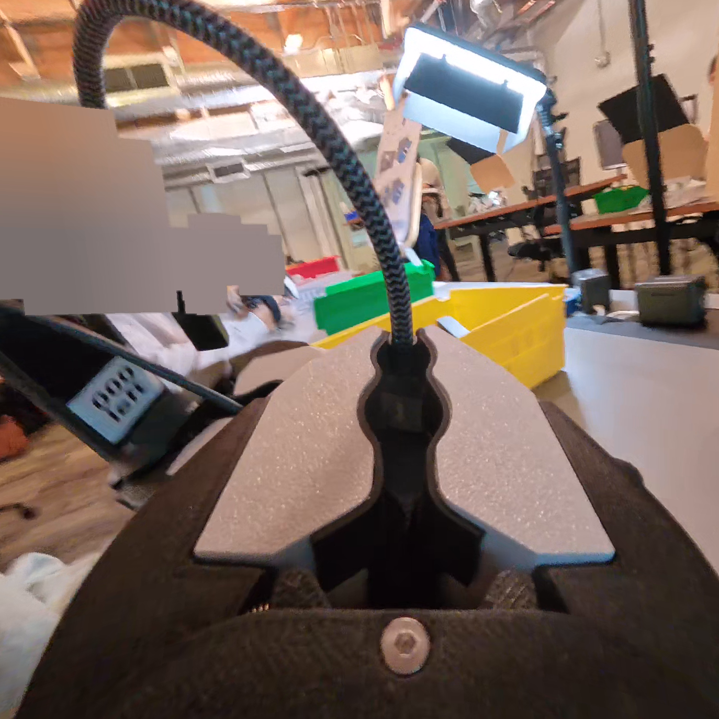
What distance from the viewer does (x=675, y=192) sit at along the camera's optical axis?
5.926ft

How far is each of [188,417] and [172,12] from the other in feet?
0.54

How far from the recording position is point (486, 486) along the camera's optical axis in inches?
2.87

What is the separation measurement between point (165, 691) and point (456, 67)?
92.5 centimetres

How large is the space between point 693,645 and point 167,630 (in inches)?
2.66

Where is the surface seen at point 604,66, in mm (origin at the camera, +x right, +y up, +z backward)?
(2721, 3210, -4293)

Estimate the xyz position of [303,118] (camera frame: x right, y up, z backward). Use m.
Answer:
(-0.010, 0.048, -0.085)

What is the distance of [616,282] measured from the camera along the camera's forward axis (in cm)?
231.2

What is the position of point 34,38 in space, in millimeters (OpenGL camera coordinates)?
(-2780, 2812, -4026)

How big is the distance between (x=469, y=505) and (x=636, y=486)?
0.03 meters

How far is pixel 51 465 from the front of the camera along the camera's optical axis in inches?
129.90

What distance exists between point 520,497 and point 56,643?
6.8 centimetres

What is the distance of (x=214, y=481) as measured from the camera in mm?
79

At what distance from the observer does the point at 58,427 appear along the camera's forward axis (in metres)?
4.50

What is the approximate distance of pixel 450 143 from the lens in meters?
2.77

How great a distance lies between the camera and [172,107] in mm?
4254

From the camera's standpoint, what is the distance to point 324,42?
4.76 meters

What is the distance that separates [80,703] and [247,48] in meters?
0.10
